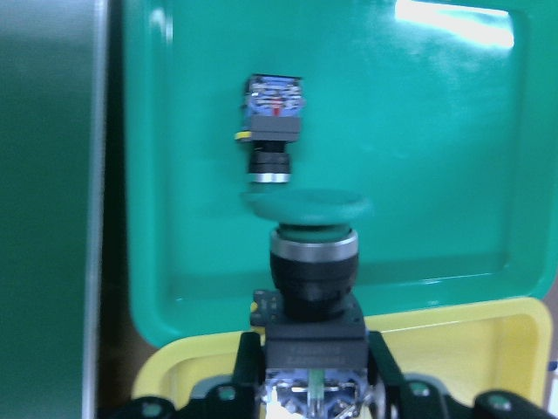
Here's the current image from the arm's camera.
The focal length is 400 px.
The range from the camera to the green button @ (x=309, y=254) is 12.2 cm.
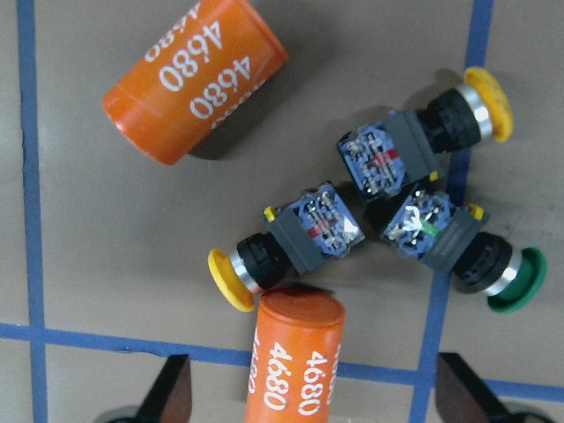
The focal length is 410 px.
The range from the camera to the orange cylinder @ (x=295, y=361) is 19.7 cm.
